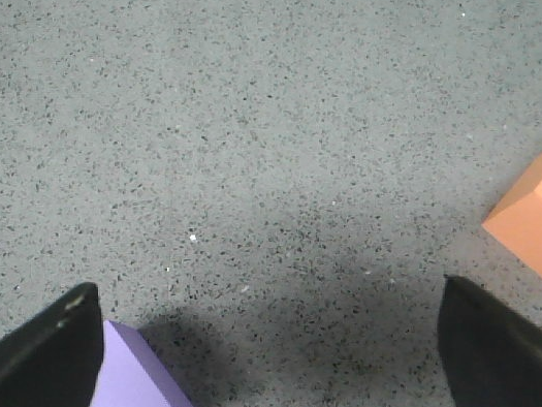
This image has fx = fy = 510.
- measured distance the lilac foam cube near (x=140, y=393) to the spot at pixel (x=534, y=166): 24 centimetres
- measured depth of the spot at pixel (x=498, y=37): 34 centimetres
- range to the spot at pixel (x=534, y=166): 29 centimetres
- Euclidean distance the spot at pixel (x=256, y=85) to the spot at pixel (x=36, y=34): 14 centimetres
